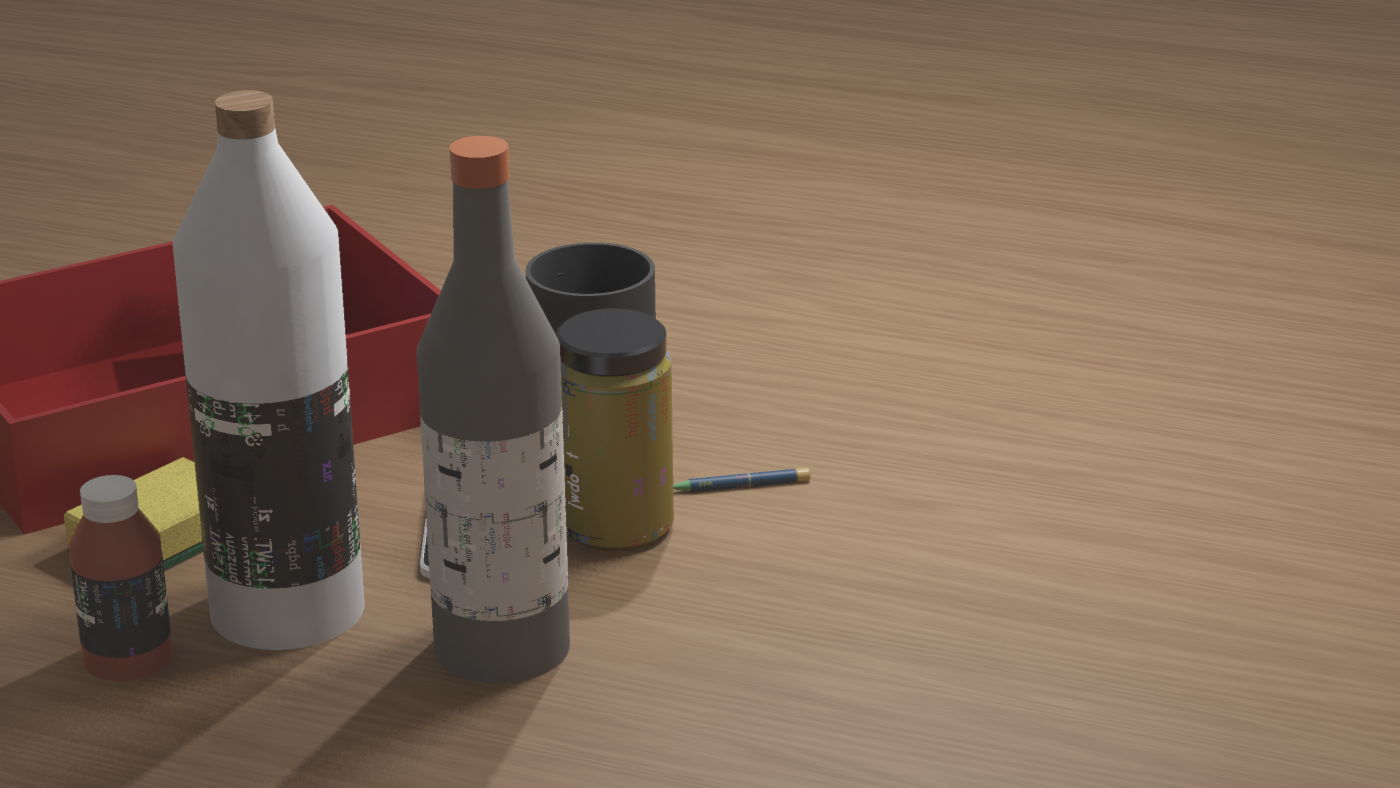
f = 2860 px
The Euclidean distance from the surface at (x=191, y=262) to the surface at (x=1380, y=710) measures 0.7 meters.
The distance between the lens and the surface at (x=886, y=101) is 2.3 meters.
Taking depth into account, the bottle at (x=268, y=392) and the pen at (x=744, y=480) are 0.4 meters apart.
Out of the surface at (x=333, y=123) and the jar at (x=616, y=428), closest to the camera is the jar at (x=616, y=428).
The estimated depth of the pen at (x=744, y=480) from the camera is 1.8 meters.
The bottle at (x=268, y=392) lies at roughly 1.5 meters from the camera.
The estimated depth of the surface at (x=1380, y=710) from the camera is 1.5 meters.
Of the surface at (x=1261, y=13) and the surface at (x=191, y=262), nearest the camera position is the surface at (x=191, y=262).
